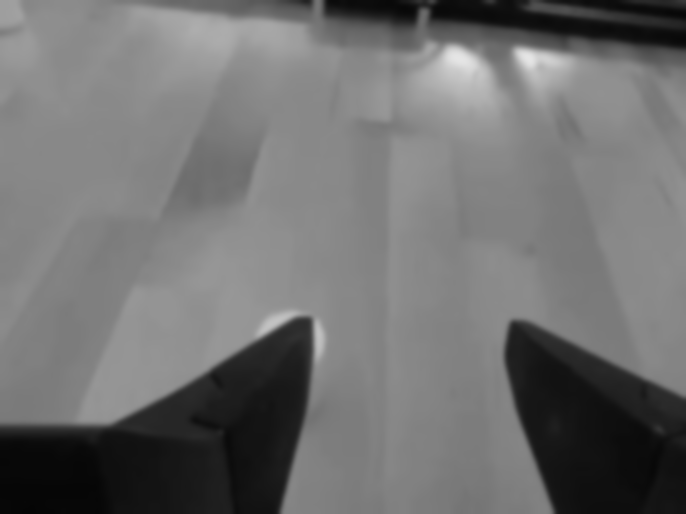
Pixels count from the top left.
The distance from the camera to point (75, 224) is 11.2 in.
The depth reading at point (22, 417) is 8.4 in.
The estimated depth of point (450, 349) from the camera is 9.7 in.
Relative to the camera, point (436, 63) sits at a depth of 16.8 in.
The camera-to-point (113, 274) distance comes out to 10.4 in.
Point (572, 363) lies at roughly 3.1 in from the camera.
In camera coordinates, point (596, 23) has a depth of 18.7 in.
